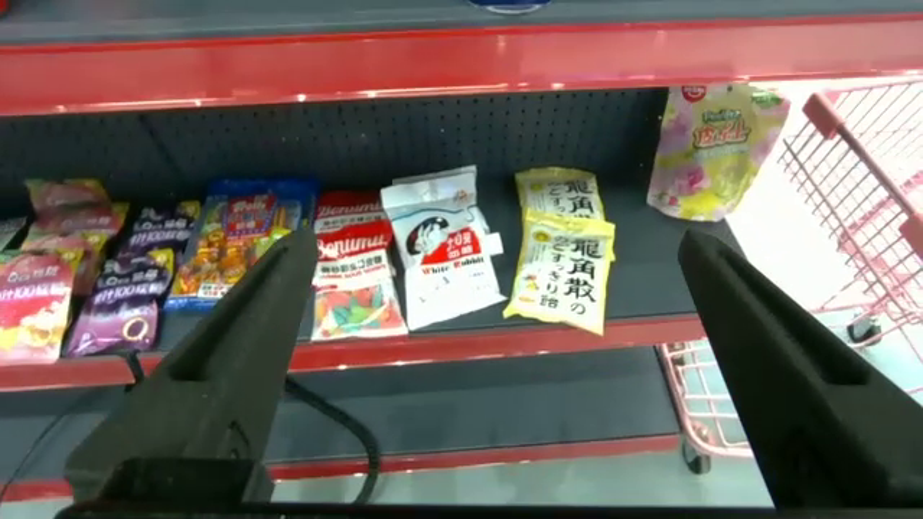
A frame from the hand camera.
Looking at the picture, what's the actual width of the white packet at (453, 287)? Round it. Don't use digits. Twelve centimetres.
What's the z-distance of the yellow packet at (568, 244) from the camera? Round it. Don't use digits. Seventy centimetres.
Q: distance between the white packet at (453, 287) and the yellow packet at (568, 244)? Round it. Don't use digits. Eighteen centimetres.
